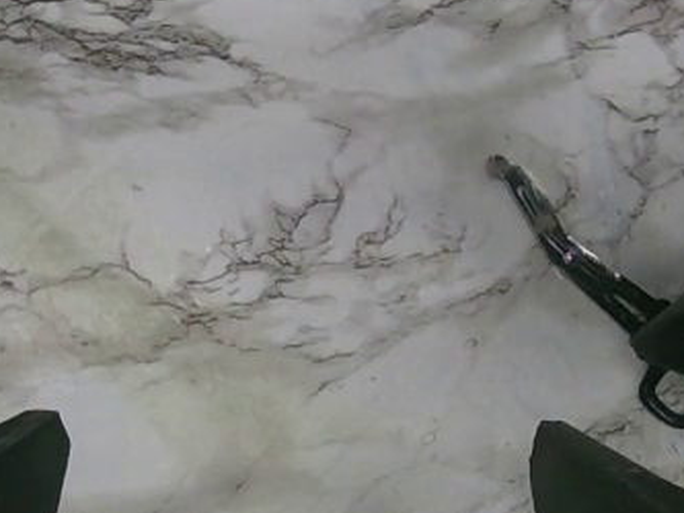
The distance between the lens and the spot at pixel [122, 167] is 33.8 cm.
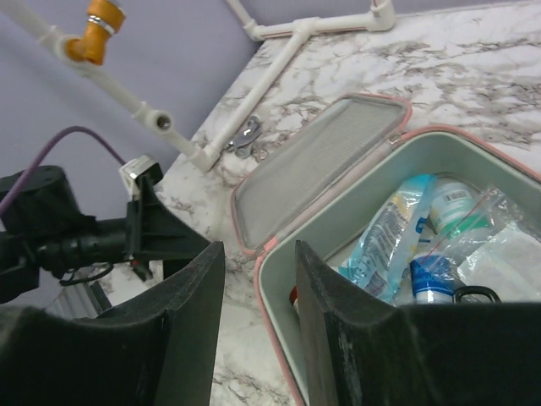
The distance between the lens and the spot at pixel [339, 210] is 35.5 cm.
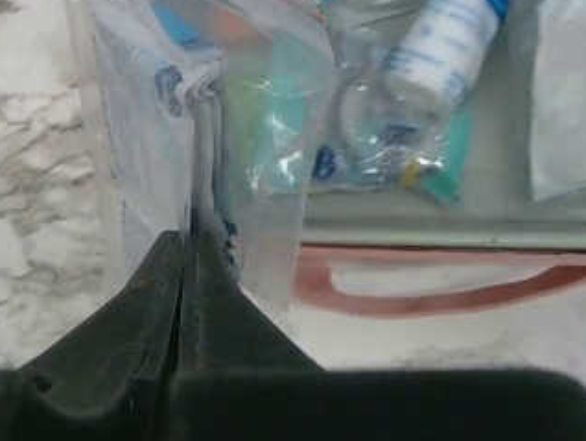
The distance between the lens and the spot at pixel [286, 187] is 17.3 cm.
